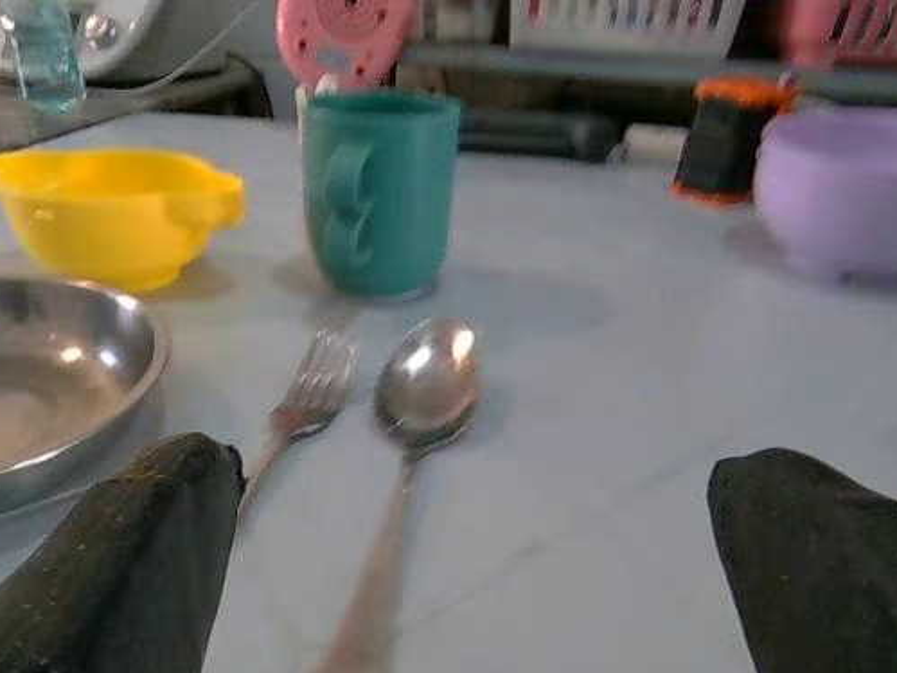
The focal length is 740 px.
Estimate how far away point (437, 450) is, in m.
0.272
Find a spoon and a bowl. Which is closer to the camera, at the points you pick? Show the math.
Spoon: at (428, 382), depth ≈ 26.8 cm
Bowl: at (72, 207), depth ≈ 32.4 cm
Comparison: 26.8 < 32.4
Answer: spoon
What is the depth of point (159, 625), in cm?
7.2
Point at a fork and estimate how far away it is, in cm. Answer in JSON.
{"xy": [317, 394], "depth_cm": 29.4}
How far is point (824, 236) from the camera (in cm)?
42.6
